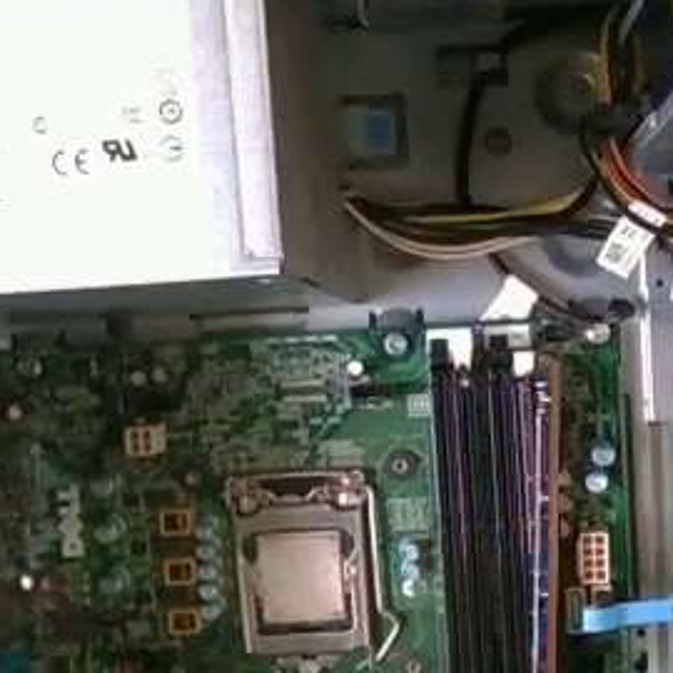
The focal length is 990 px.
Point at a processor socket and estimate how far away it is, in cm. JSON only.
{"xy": [305, 522], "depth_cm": 35.3}
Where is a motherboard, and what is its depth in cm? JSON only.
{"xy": [215, 564], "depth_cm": 35.7}
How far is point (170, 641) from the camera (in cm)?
36.2
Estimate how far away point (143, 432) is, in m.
0.345
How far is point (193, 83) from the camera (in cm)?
20.4
